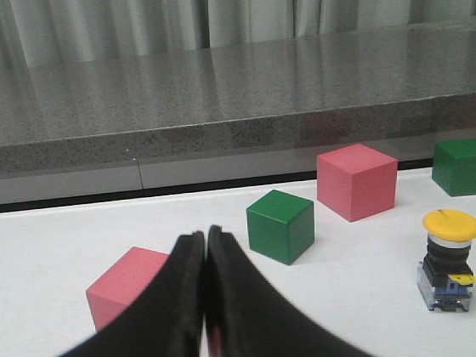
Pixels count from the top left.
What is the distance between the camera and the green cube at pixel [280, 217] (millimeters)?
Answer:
394 millimeters, roughly.
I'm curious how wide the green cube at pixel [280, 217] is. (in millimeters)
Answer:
Approximately 66 millimeters.
